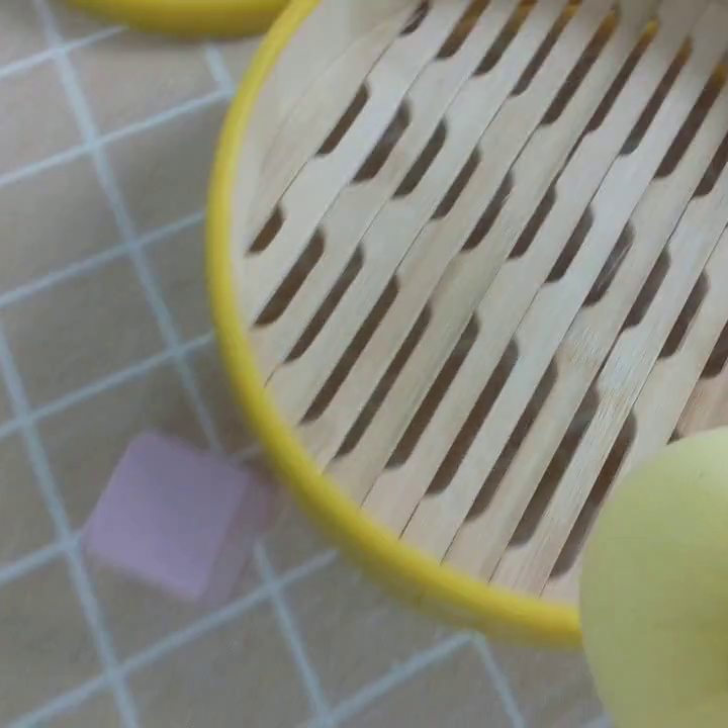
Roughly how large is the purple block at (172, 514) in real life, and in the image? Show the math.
Physical size ≈ 4.3 cm
Endpoints: (110, 483), (250, 553)
Apparent size = sqrt((250 - 110)^2 + (553 - 483)^2) = 157 px
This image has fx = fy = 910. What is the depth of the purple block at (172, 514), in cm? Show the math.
Distance from the camera = focal length * physical size / apparent size = 910 * 4.3 / 157 = 24.9 cm
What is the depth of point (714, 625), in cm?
11.1
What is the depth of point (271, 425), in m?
0.22
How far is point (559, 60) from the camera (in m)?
0.31
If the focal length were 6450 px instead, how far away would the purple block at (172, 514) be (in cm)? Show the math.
Distance from the camera = focal length * physical size / apparent size = 6450 * 4.3 / 157 = 176.7 cm
